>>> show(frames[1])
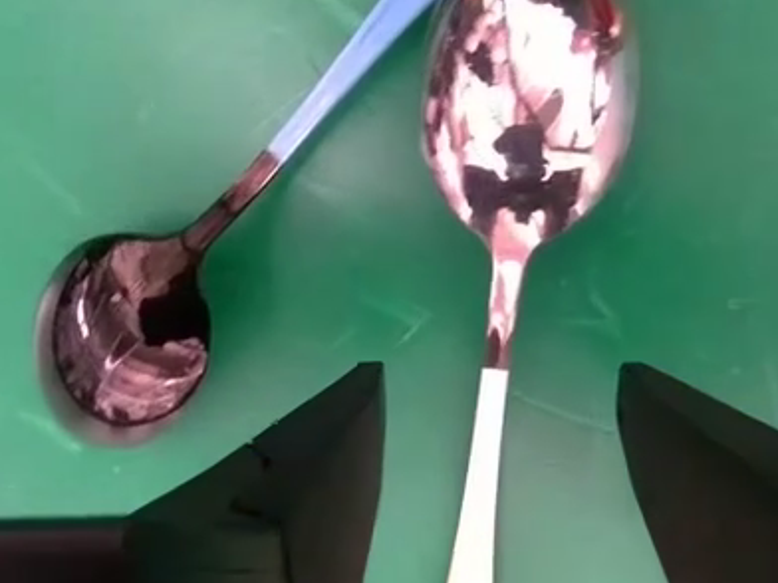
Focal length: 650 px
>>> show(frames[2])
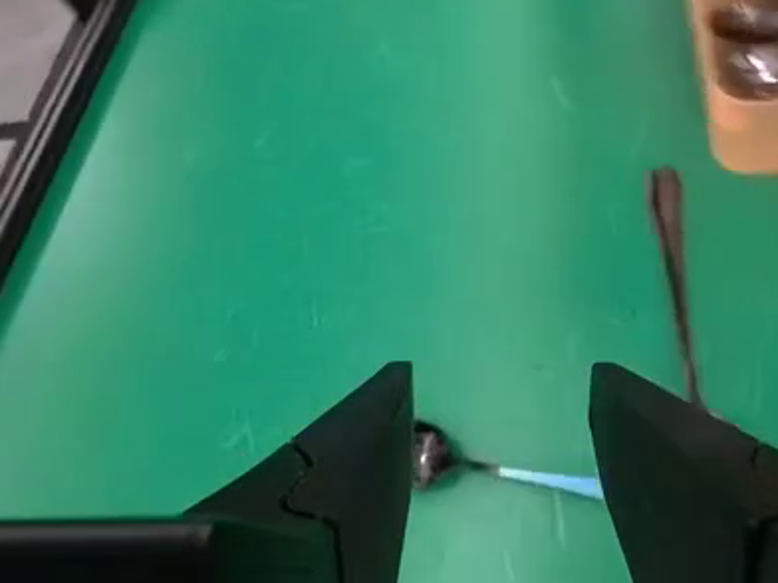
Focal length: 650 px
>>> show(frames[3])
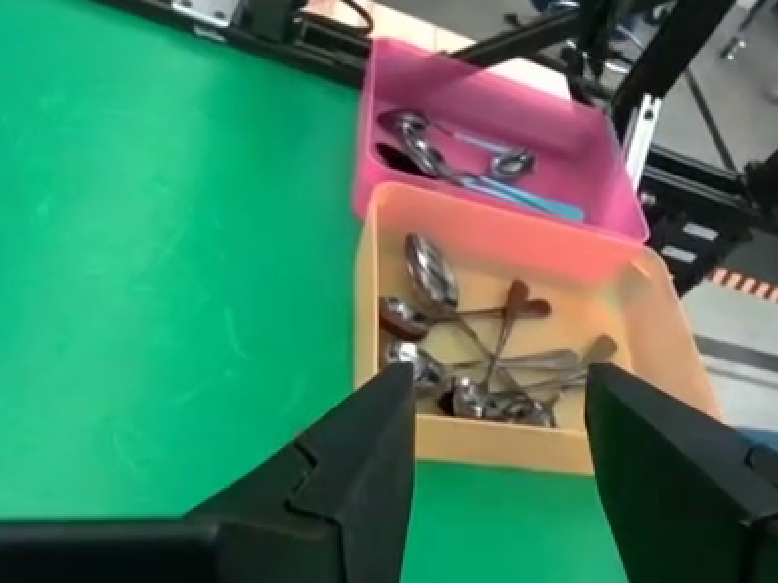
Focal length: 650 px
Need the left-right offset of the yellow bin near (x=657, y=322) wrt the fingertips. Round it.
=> right 16 centimetres
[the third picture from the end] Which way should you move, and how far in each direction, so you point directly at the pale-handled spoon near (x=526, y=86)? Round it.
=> right 0 centimetres, up 5 centimetres
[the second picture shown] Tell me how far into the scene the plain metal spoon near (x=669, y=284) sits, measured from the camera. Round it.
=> about 32 centimetres
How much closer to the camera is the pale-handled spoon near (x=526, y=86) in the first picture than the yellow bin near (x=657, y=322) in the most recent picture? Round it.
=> 42 centimetres
